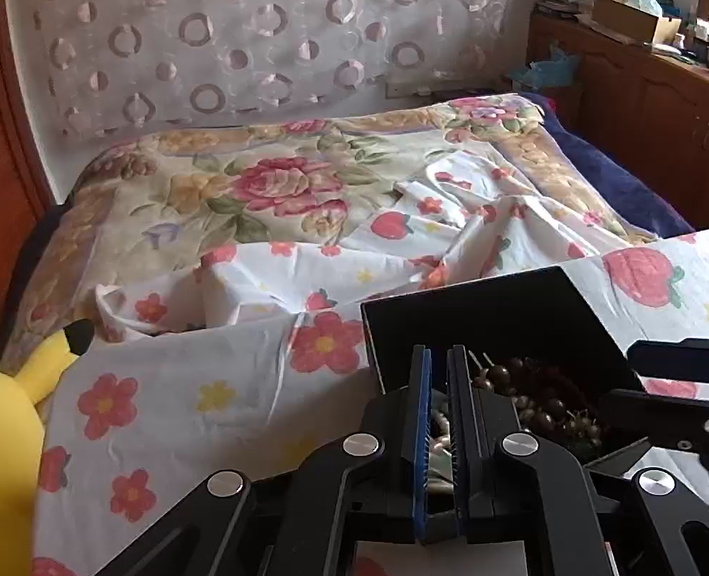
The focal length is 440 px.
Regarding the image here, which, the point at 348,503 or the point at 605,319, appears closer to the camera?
the point at 348,503

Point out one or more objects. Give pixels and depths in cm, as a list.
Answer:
- box (498, 314): 26.0 cm
- floral quilt (299, 179): 100.6 cm
- beads (540, 400): 21.7 cm

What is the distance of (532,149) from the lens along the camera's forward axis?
103.2 cm

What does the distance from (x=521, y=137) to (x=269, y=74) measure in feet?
3.937

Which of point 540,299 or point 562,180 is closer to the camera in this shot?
point 540,299

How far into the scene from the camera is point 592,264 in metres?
0.334

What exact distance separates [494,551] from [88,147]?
217.8 cm

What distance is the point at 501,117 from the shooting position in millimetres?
1150

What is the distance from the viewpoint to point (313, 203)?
92.2 cm

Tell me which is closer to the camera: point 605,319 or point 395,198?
point 605,319

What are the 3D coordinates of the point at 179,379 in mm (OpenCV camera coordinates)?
(-125, 65, 287)

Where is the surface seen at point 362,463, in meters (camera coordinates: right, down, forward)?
(0.000, 0.033, 0.078)

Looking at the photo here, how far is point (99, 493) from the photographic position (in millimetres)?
224

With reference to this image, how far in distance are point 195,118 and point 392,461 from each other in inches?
79.73

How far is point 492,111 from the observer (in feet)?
3.891

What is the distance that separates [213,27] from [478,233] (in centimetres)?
155.7

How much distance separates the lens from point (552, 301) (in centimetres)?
25.4

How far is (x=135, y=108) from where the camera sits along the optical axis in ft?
5.521
